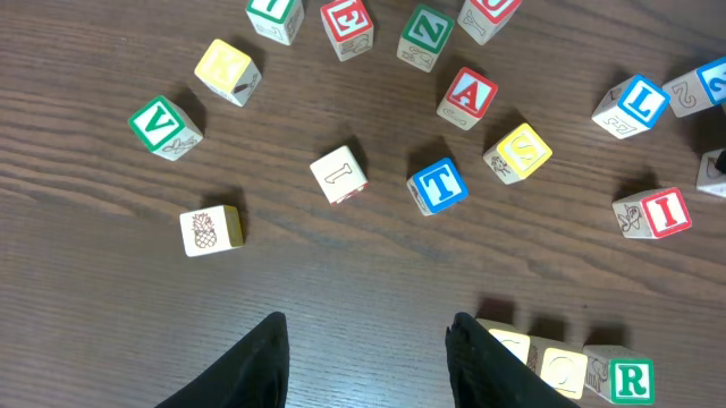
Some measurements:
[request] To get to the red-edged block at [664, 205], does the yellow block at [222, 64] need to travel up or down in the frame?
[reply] down
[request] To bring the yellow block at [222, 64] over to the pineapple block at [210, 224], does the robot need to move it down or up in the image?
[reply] down
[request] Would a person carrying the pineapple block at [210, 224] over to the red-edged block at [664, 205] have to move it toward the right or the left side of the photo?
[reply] right
